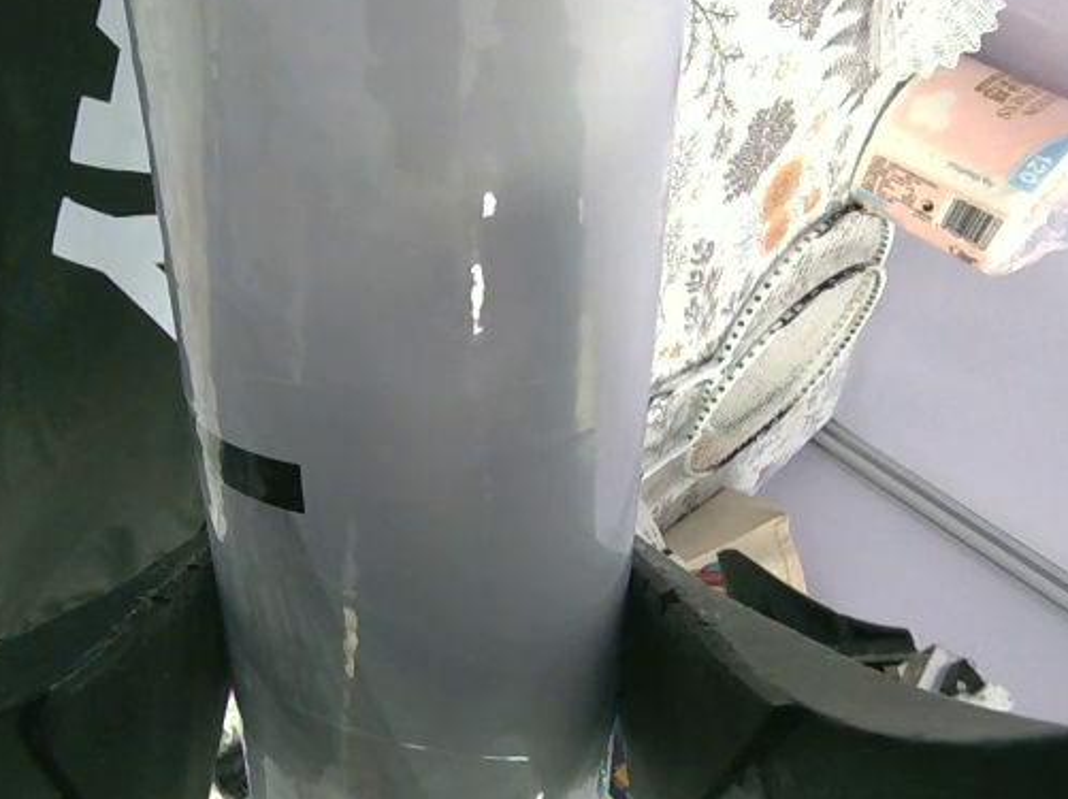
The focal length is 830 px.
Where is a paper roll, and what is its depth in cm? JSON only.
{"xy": [975, 152], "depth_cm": 50.8}
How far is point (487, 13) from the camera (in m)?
0.071
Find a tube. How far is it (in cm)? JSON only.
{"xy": [412, 113], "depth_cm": 7.4}
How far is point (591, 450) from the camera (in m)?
0.096
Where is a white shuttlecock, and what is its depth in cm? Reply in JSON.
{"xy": [936, 3], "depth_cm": 41.9}
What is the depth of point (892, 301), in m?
0.782
